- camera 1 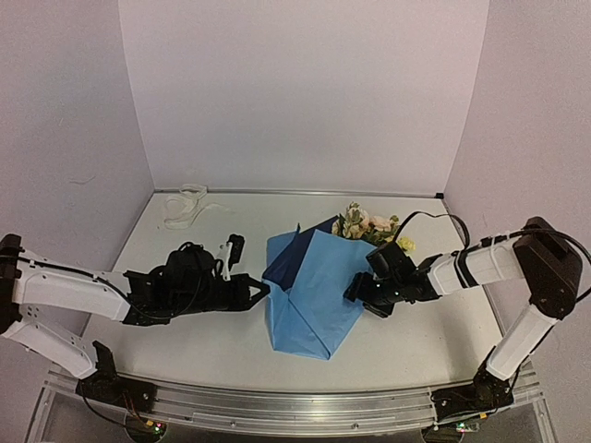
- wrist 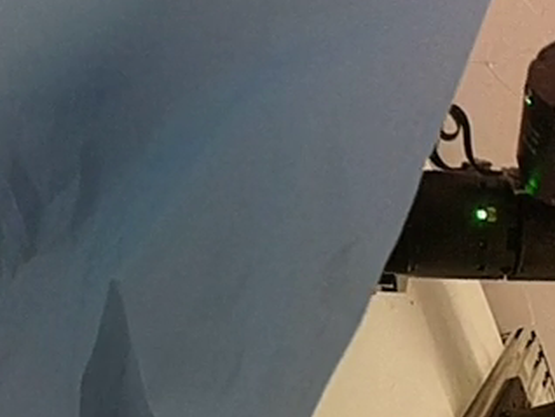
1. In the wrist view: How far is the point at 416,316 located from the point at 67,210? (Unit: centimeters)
36.1
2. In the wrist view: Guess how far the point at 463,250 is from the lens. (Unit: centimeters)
28.4
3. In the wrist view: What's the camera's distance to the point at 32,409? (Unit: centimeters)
20.3
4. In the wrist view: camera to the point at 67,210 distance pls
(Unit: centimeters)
23.0
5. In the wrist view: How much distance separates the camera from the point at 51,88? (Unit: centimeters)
22.6
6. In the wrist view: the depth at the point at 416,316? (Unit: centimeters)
51.0
